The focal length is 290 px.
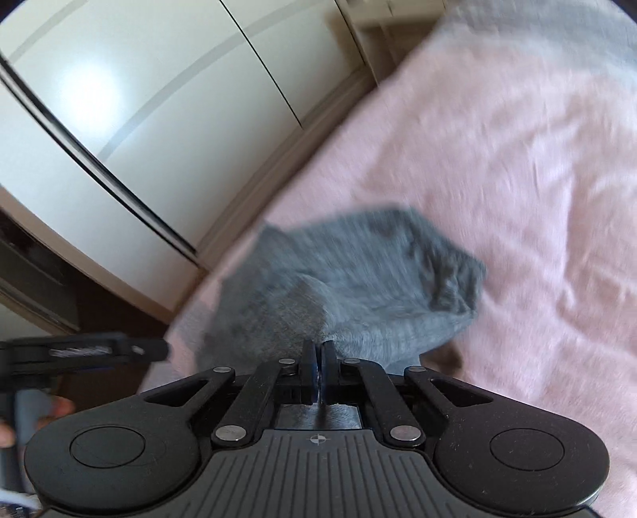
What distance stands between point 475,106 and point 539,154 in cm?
15.7

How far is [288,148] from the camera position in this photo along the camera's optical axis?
148.6 cm

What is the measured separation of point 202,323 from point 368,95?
75.19 inches

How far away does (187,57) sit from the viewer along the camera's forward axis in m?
0.902

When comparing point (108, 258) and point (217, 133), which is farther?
point (217, 133)

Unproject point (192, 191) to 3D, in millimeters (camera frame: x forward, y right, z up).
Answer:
(1183, -544, 365)

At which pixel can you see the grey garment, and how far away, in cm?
(358,279), 27.7 cm

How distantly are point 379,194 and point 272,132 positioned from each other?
3.951 feet

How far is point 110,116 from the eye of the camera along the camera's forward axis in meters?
0.787

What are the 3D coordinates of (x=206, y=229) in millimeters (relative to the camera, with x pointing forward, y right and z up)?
(1312, -512, 214)

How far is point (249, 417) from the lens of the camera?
63 millimetres

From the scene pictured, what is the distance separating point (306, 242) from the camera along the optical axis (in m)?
0.302

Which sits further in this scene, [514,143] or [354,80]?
[354,80]

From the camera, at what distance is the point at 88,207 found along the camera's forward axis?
2.793 ft

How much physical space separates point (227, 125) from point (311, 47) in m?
0.722

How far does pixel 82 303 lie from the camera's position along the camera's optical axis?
214.3 centimetres

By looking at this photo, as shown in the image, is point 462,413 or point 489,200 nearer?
point 462,413

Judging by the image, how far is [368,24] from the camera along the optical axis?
3.846 ft
